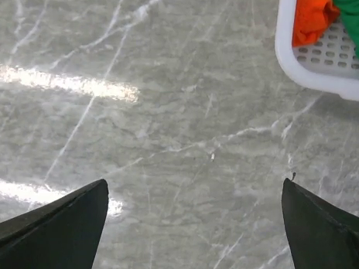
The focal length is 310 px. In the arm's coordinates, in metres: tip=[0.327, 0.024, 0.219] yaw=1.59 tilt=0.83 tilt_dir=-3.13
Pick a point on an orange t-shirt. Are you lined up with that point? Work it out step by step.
Orange t-shirt: pixel (310, 8)
Spot straight below the gripper: (201, 158)
Gap right in the picture ≈ 0.109 m
Gap up in the picture ≈ 0.151 m
Picture right, in the arm's axes = (cos(yaw), sin(yaw)) = (cos(1.59), sin(1.59)) = (-0.019, 1.000)
Picture up, in the arm's axes = (-sin(yaw), cos(yaw)) = (-1.000, -0.019)
Move = gap right · picture right + gap up · picture up = 0.109 · (-0.019, 1.000) + 0.151 · (-1.000, -0.019) = (-0.153, 0.106) m
Goal = tip + move = (0.327, 0.024) + (-0.153, 0.106) = (0.174, 0.130) m
Distance to move = √((-0.153)² + 0.106²) = 0.186 m
Lined up (within 0.02 m)? 0.186 ≥ 0.02, so no
